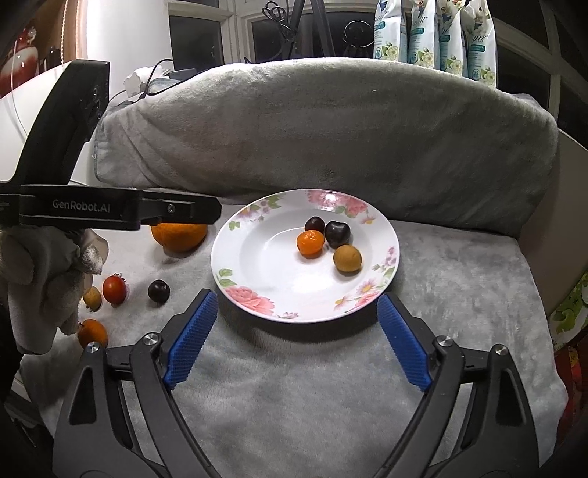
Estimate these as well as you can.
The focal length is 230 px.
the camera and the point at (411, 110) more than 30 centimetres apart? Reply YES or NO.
NO.
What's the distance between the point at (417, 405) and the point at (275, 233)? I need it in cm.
22.3
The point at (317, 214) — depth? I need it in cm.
26.9
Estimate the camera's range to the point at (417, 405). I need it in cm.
10.6
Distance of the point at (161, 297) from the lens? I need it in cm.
19.3
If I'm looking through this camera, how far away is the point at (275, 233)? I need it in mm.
260
